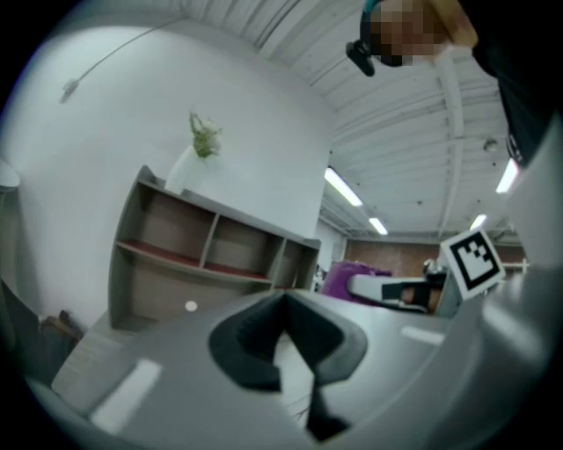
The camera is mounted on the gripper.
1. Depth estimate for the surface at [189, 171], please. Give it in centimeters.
41.2cm
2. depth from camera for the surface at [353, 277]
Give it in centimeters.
17.3cm
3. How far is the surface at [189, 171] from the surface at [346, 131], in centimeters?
189.5cm
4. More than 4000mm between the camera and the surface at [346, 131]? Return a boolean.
False
